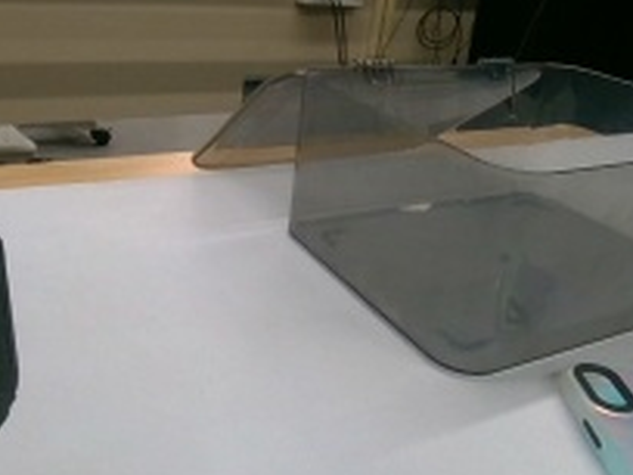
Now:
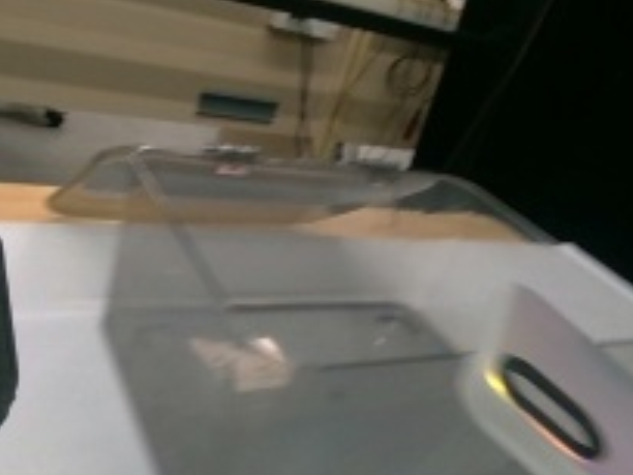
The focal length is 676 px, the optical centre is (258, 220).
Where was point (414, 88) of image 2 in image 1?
[445, 39]
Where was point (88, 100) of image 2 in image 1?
[140, 106]
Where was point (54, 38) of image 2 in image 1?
[101, 53]
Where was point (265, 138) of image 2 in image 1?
hidden
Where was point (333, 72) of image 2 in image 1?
[366, 38]
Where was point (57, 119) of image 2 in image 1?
[104, 137]
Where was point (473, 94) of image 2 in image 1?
[509, 30]
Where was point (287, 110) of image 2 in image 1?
hidden
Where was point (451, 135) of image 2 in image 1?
hidden
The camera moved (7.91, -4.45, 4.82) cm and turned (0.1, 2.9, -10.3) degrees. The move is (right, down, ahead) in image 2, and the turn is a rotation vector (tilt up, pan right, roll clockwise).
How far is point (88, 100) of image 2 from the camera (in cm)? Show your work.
Match in image 1: (140, 106)
Lens distortion: small
With the camera's turn undone = (140, 106) rotated by (-0.1, -2.9, 10.3) degrees = (127, 84)
Parallax in x = 127 - 88 = 39 px
Pixels from centre = 127 - 258 = -131 px
Depth = (focal length · move right - pixels from centre · move ahead) / parallax = (676 · 7.91 - (-131) · 4.82) / 39 = (5347.16 - (-631.42)) / 39 = 5978.58 / 39 = 153.3 cm
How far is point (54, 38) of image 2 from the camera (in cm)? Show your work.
Match in image 1: (101, 53)
Lens distortion: small
With the camera's turn undone = (101, 53) rotated by (-0.1, -2.9, 10.3) degrees = (98, 23)
Parallax in x = 98 - 54 = 44 px
Pixels from centre = 98 - 258 = -160 px
Depth = (focal length · move right - pixels from centre · move ahead) / parallax = (676 · 7.91 - (-160) · 4.82) / 44 = (5347.16 - (-771.2)) / 44 = 6118.36 / 44 = 139.1 cm
